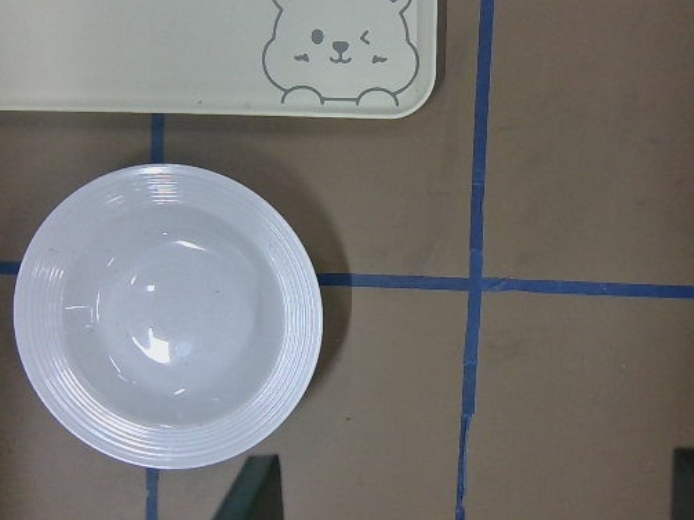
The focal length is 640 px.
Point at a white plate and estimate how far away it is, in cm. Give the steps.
Position in the image: (169, 297)
Opposite edges: (14, 316), (320, 316)
Apparent size = 320 - 14 = 306 px
True size ≈ 22.1 cm
Depth = focal length · true size / apparent size = 640 · 22.1 / 306 = 46.2 cm
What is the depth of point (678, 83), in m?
0.483
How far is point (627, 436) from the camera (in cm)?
50.4
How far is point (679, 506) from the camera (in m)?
0.144
